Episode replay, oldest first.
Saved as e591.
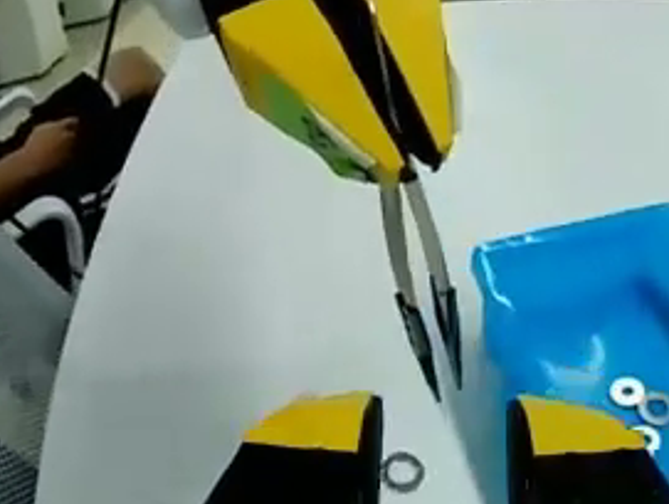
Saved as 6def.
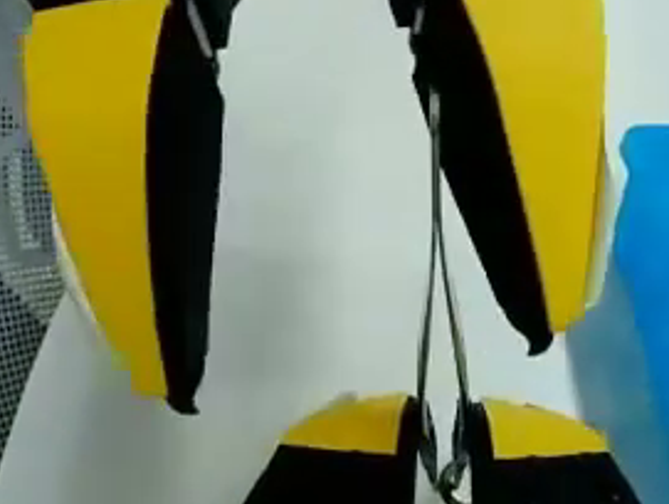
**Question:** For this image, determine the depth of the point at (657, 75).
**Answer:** 27.7 centimetres.

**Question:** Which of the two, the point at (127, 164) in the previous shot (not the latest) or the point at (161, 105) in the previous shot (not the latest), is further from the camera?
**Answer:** The point at (161, 105) in the previous shot (not the latest).

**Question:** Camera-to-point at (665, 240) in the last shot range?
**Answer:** 14.0 centimetres.

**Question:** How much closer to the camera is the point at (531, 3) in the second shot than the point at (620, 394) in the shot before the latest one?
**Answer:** 15.3 centimetres.

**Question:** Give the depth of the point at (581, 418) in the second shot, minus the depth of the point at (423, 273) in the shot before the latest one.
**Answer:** -14.3 centimetres.

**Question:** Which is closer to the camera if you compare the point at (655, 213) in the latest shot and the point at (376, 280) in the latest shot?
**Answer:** The point at (655, 213) in the latest shot.

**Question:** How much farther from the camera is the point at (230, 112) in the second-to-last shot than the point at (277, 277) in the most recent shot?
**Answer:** 26.3 centimetres.

